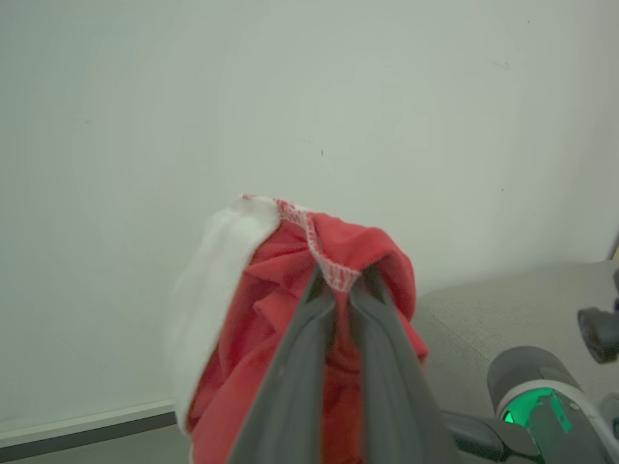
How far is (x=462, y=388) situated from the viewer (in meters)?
0.492

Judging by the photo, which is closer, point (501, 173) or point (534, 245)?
point (501, 173)

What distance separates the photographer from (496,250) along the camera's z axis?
889 millimetres

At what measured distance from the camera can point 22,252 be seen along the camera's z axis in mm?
478

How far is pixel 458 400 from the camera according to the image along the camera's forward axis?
0.492 metres

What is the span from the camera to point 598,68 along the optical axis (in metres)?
0.793

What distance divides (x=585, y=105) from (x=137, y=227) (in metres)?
1.188

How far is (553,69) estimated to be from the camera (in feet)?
2.424

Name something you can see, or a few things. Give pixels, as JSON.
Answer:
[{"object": "clothing", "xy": [262, 310]}]

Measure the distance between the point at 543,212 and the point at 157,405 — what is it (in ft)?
3.834

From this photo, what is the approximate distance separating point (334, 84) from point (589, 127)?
2.879 feet

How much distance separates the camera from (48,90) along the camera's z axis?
43.5 centimetres

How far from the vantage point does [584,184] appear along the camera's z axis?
95.8 cm

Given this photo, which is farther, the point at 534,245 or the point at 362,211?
the point at 534,245

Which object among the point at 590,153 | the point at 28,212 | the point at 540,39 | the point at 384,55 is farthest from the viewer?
the point at 590,153

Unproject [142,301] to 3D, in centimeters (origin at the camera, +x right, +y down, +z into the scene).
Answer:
(-28.9, 12.3, 56.5)

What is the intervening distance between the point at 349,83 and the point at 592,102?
81.8 cm

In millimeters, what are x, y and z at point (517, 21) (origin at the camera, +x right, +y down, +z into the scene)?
(471, -481, 658)
